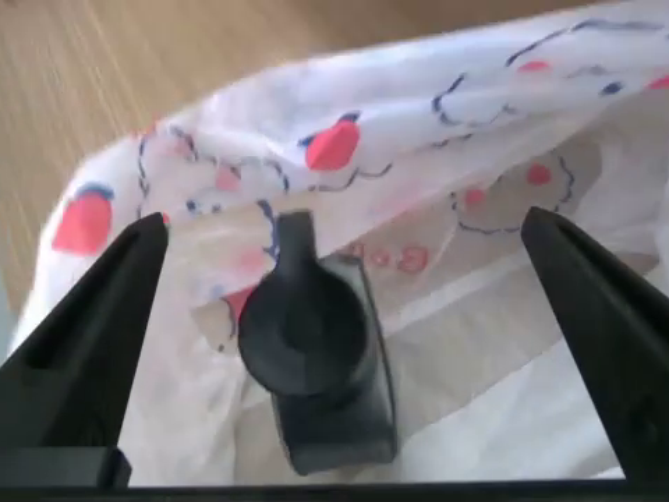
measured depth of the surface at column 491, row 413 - 20.5 centimeters
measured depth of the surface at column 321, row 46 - 31.4 centimeters
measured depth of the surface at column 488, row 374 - 21.6 centimeters
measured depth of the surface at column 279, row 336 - 9.6 centimeters
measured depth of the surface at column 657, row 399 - 7.6 centimeters
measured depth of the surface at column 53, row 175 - 30.3 centimeters
